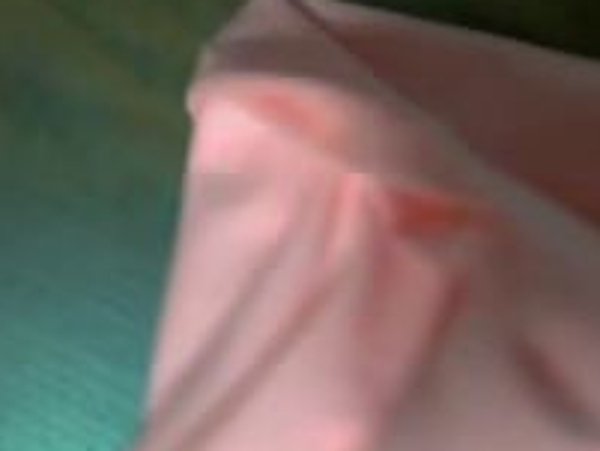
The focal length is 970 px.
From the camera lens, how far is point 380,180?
0.564 feet

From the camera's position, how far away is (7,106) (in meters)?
0.21

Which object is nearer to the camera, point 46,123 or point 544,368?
point 544,368

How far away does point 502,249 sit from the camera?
0.16m

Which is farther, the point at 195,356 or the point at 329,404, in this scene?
the point at 195,356

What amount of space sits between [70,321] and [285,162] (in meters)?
0.06

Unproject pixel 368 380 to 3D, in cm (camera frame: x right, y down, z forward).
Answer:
(1.2, 2.7, 16.5)

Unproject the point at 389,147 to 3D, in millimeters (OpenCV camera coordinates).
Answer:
(16, -13, 172)

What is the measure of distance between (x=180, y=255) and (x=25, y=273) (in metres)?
0.04

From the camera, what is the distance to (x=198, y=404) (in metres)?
0.18

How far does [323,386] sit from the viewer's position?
0.550 ft

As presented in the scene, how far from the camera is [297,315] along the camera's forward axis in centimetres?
17.5

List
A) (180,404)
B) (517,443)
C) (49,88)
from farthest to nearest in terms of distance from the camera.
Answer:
1. (49,88)
2. (180,404)
3. (517,443)

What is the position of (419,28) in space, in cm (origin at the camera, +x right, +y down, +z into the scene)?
(2.5, -4.0, 20.3)

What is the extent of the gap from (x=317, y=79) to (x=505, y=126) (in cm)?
4.3

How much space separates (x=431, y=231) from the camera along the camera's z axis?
0.17 m

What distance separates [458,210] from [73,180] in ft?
0.29

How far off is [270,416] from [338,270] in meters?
0.03

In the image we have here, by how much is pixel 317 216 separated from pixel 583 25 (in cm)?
7.3

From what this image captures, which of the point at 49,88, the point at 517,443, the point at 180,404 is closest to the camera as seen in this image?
the point at 517,443

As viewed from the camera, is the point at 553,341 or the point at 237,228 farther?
the point at 237,228

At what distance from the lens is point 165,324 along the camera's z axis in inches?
7.90

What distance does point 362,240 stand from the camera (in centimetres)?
17.2
